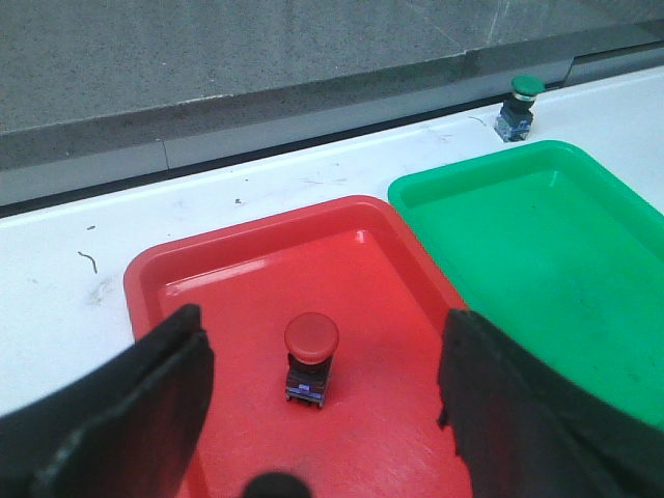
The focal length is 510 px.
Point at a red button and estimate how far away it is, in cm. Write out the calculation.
Pixel: (312, 334)
Opposite edges: (293, 318), (330, 355)
Size in the image = √((330 - 293)² + (355 - 318)²) = 52 px
Real size ≈ 3.6 cm
Depth = focal length · real size / size in the image = 510 · 3.6 / 52 = 35.3 cm
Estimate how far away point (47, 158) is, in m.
0.488
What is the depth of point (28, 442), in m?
0.064
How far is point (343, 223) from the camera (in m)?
0.515
